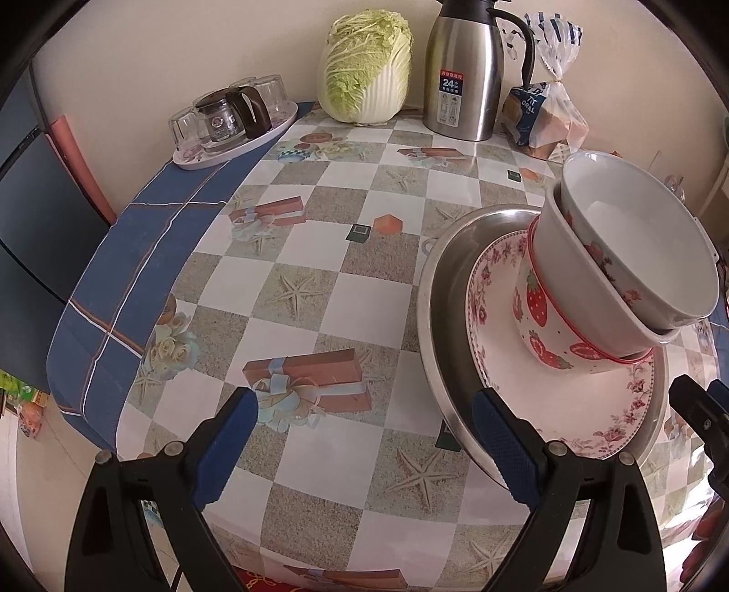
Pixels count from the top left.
Estimate the camera's range to the surface at 215,293.
About 247 millimetres.

Measure how far the surface at 286,422 and the surface at 412,400 are from each other.
About 93 millimetres.

Check the photo: how much farther is the surface at 525,195 than the surface at 258,514?
About 142 millimetres.

Distance from camera to the surface at 412,400: does it exceed 280 millimetres?
No.

What's the distance to the surface at 286,458 from the camera position?
About 175 millimetres.

